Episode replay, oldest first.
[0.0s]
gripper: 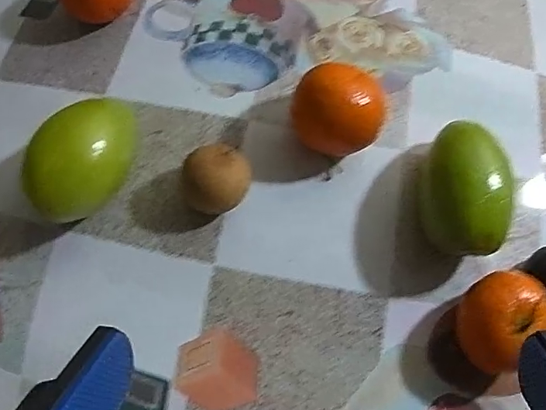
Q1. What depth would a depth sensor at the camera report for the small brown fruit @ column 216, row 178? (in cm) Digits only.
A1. 16.0

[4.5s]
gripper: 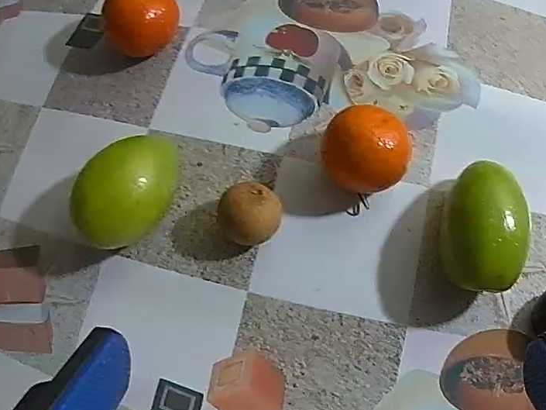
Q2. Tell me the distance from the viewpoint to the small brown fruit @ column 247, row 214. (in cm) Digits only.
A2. 17.6

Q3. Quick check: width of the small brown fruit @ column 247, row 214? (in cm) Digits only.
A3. 2.6

